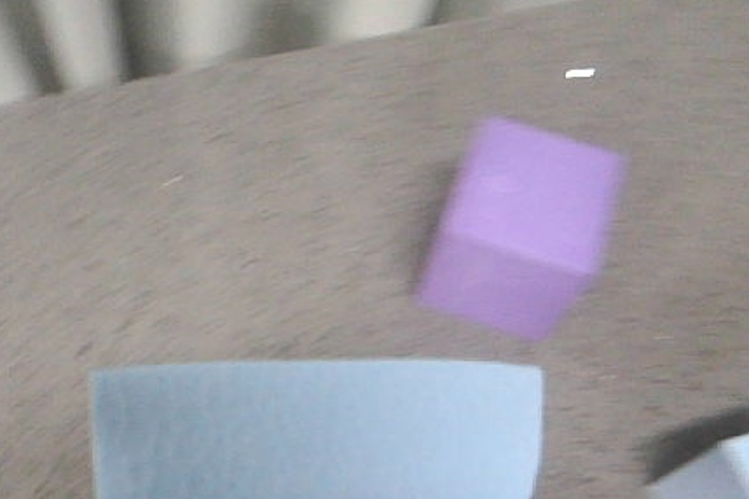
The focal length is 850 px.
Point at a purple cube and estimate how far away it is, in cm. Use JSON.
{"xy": [517, 250], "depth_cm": 32.7}
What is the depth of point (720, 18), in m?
0.47
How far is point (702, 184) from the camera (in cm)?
42.3
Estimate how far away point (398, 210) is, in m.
0.40
